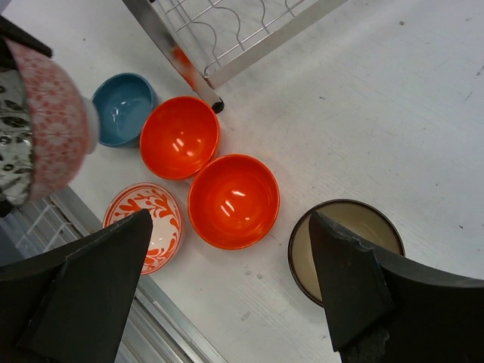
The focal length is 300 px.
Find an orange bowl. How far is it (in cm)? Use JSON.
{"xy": [234, 192], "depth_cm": 37.8}
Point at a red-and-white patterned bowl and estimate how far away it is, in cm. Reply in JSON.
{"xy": [56, 106], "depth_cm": 19.6}
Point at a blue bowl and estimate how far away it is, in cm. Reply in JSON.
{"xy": [125, 100], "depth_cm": 47.7}
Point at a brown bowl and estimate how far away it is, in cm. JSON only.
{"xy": [364, 219], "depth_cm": 31.2}
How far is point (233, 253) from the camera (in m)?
0.389
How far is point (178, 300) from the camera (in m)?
0.397
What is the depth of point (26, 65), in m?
0.187
